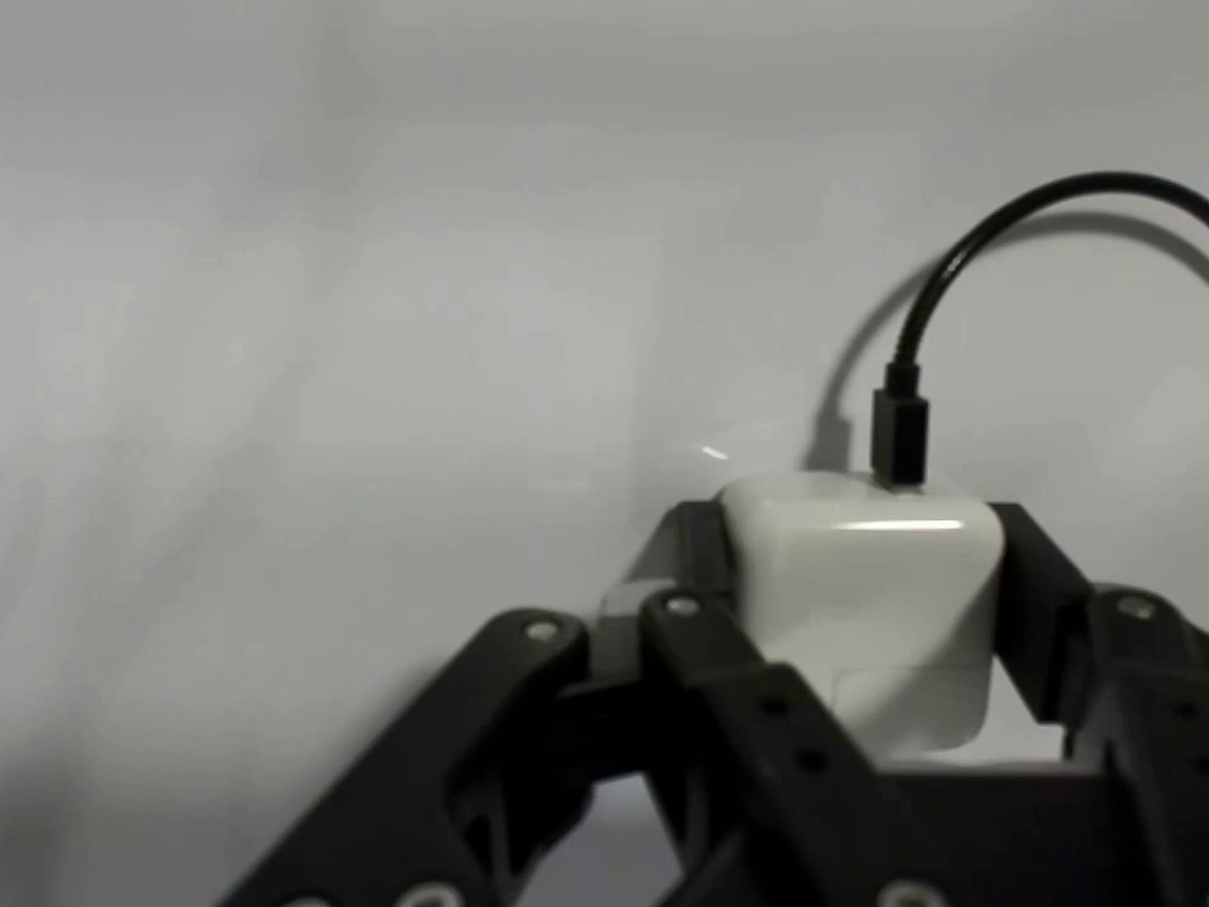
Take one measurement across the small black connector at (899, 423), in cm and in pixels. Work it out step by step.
Real size: about 2.1 cm
Endpoints: (897, 487), (902, 368)
Apparent size = sqrt((902 - 897)^2 + (487 - 368)^2) = 119 px
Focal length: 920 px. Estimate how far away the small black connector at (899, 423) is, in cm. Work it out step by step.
Distance from the camera = focal length * real size / apparent size = 920 * 2.1 / 119 = 16.2 cm
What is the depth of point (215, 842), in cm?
15.7
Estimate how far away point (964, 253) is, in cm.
17.2
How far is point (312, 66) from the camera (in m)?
0.137
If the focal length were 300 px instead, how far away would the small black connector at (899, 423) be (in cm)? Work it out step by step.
Distance from the camera = focal length * real size / apparent size = 300 * 2.1 / 119 = 5.3 cm
